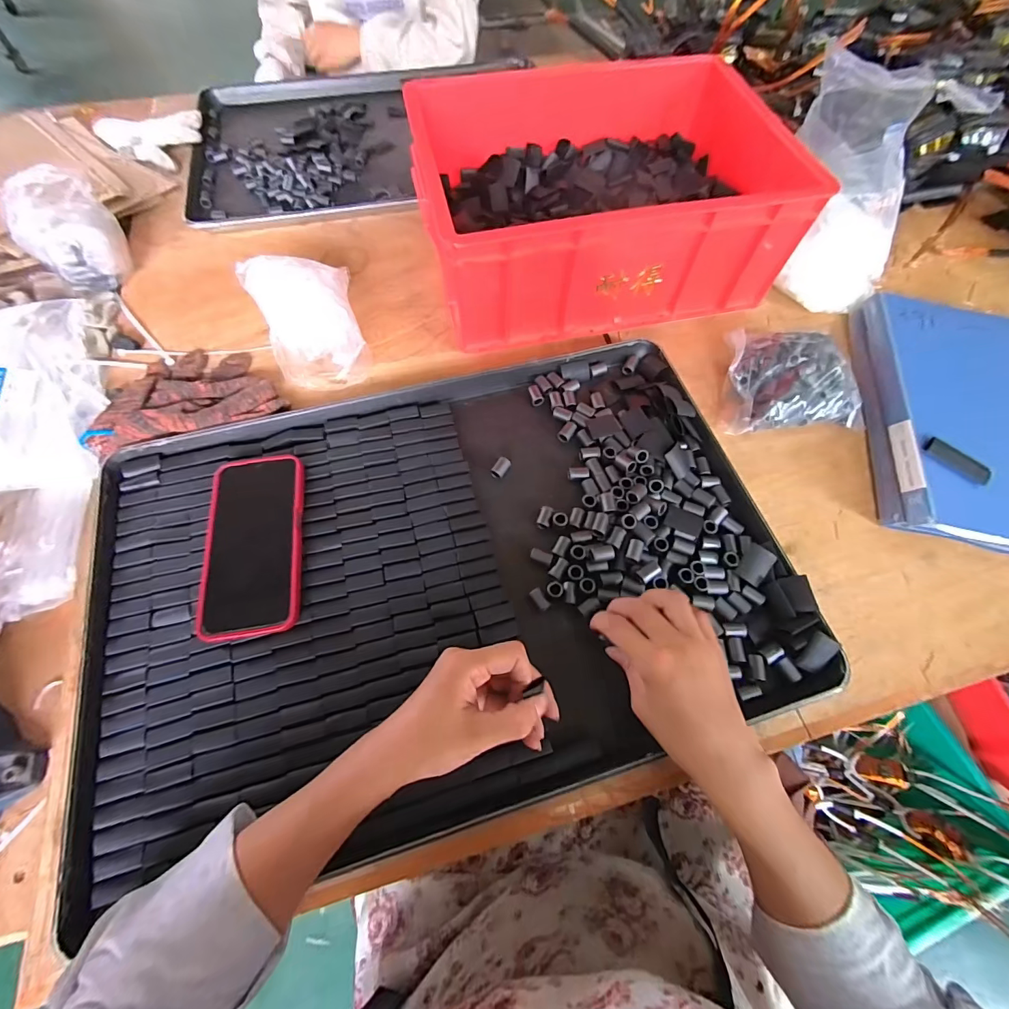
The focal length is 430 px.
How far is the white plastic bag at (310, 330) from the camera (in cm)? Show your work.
Edges: (301, 257), (301, 388)
Physical span ≈ 14.8 cm
Span in pixels = 388 − 257 = 131 px
Depth = focal length × physical span / span in pixels = 430 × 14.8 / 131 = 48.6 cm
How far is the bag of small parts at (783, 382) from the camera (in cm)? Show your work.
Edges: (722, 388), (857, 388)
Physical span ≈ 14.9 cm
Span in pixels = 857 − 722 = 135 px
Depth = focal length × physical span / span in pixels = 430 × 14.9 / 135 = 47.5 cm
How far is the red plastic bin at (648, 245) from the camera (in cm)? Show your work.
Edges: (425, 231), (835, 179)
Physical span ≈ 51.2 cm
Span in pixels = √((835 − 425)² + (231 − 179)²) = 413 px
Depth = focal length × physical span / span in pixels = 430 × 51.2 / 413 = 53.3 cm
